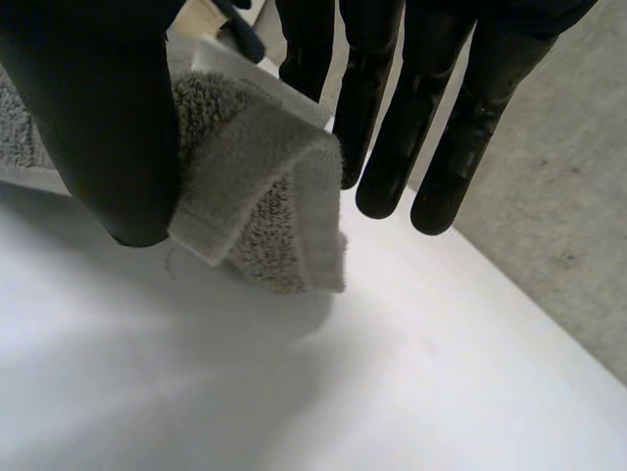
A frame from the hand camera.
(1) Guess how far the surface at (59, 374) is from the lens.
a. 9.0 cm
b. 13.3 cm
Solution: b.
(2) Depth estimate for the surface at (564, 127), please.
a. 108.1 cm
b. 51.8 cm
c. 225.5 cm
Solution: b.
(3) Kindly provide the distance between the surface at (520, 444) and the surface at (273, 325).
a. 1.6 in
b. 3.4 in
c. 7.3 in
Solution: c.
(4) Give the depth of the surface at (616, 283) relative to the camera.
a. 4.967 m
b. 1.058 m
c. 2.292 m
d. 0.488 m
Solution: d.
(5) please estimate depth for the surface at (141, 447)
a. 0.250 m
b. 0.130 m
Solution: b.
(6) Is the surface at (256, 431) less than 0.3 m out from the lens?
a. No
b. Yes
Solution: b.
